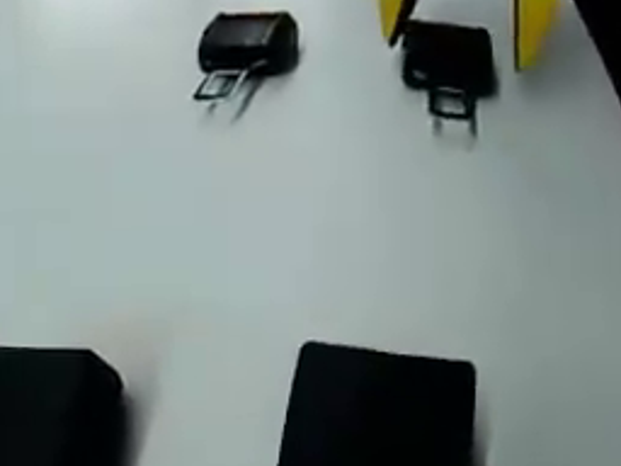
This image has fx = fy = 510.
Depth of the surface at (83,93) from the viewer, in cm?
Looks like 29.8 centimetres.
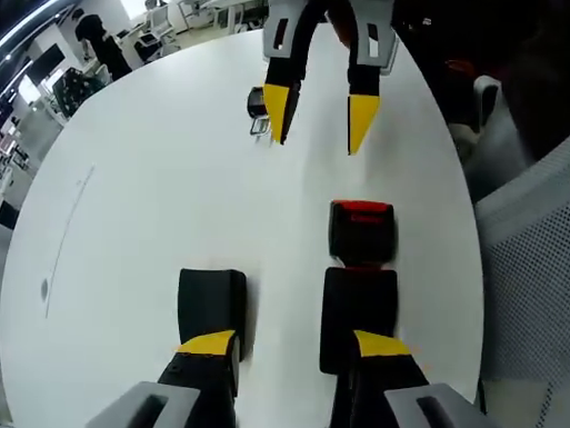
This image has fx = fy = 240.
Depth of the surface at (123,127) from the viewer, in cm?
Looks like 36.1 centimetres.
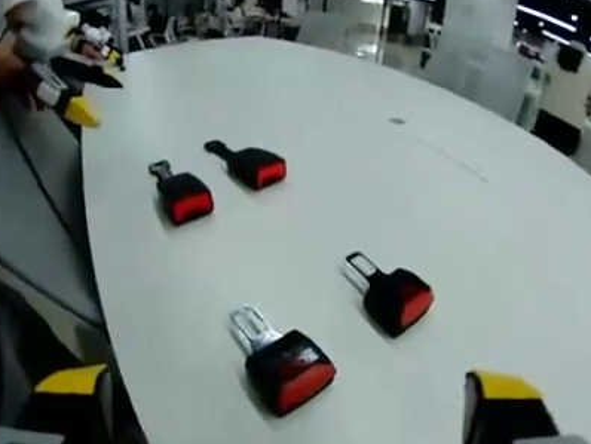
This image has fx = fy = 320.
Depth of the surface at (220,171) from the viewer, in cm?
Looks like 42.3 centimetres.
